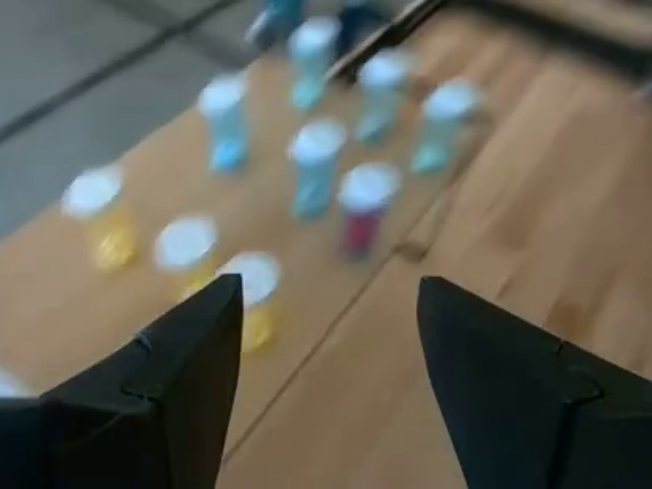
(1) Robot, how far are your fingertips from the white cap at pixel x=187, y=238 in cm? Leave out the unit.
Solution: 15.5
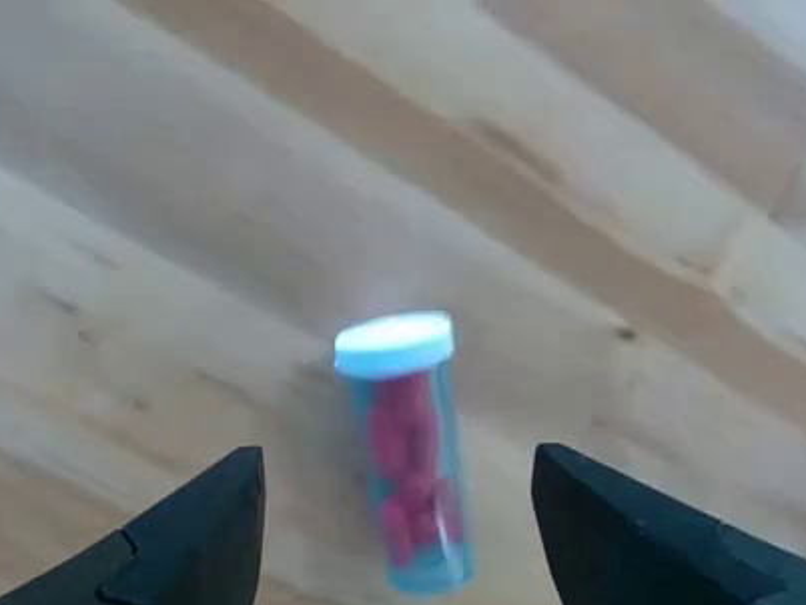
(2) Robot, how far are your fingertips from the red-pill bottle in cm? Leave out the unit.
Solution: 3.7
